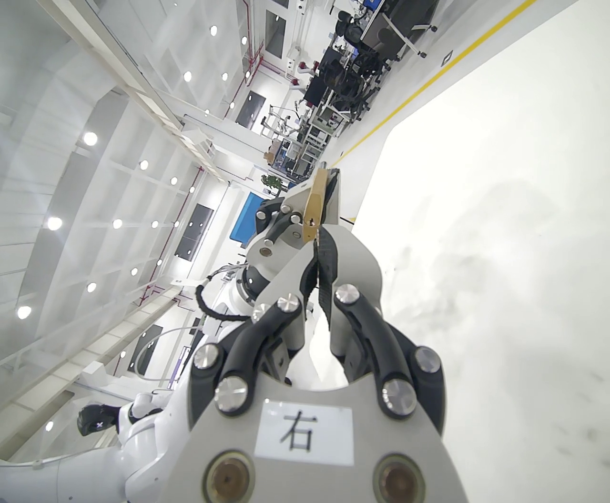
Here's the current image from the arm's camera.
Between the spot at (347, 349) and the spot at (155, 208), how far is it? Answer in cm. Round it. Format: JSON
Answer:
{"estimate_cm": 606}
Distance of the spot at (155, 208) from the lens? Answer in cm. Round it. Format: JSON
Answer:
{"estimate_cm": 498}
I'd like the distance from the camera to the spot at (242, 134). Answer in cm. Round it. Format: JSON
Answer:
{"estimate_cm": 519}
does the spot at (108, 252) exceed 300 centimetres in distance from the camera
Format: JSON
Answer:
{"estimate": true}
